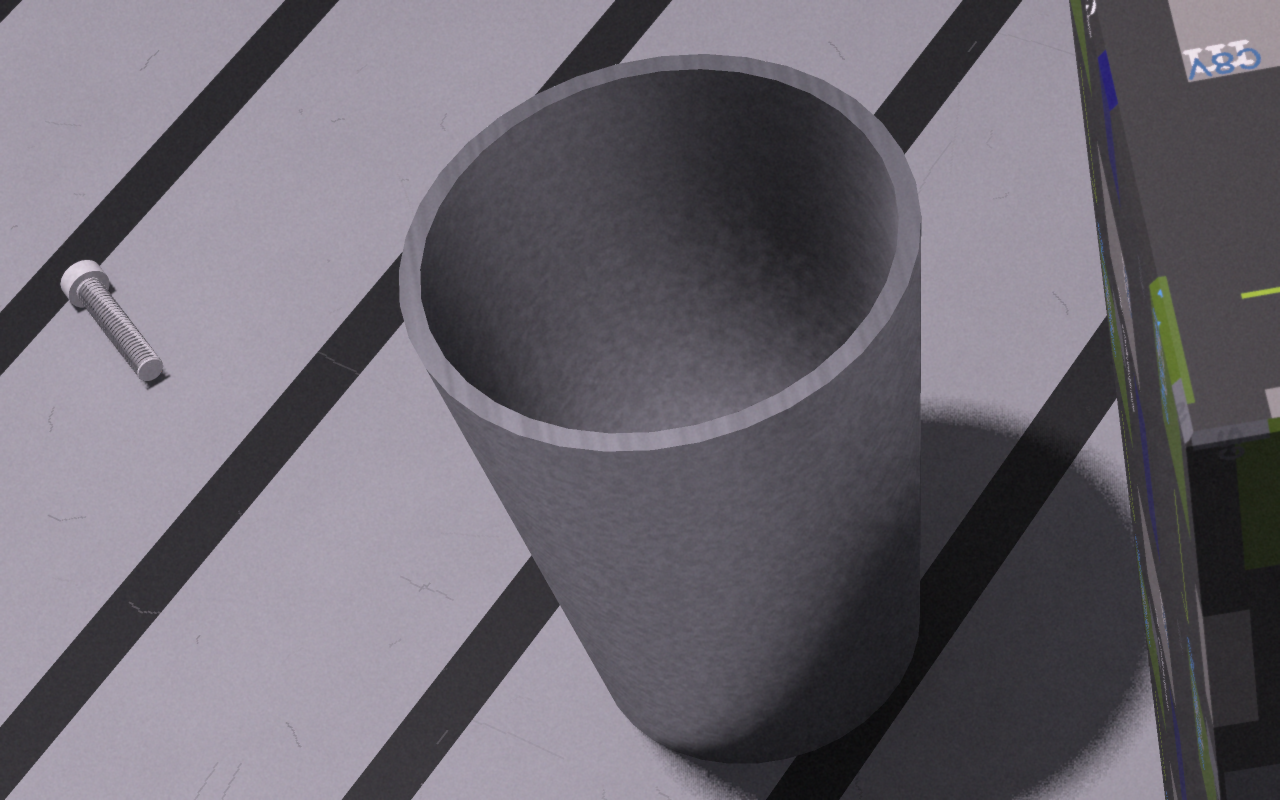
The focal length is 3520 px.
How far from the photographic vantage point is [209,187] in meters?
0.627

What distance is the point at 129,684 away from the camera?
55.8cm

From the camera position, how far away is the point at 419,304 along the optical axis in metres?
0.477

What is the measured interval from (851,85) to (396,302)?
8.8 centimetres

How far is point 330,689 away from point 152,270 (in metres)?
0.101

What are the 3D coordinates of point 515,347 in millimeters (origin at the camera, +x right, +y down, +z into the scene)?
(-18, -8, 511)

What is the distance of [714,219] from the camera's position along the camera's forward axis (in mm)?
515

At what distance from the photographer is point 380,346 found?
0.595 metres

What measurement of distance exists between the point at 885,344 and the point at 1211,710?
0.158 m

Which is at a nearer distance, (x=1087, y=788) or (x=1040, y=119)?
(x=1087, y=788)

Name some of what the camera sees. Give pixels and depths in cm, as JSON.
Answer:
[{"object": "bolt", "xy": [110, 317], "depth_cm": 60.2}]

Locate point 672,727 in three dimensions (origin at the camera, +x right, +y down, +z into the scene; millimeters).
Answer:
(5, 49, 523)

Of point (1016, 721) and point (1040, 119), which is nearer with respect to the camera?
point (1016, 721)

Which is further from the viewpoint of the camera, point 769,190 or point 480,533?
point 480,533

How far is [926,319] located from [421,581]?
3.68 inches

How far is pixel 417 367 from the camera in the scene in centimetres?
59.0

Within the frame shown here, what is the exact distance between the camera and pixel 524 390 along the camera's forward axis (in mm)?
514

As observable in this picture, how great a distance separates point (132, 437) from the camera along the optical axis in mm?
592
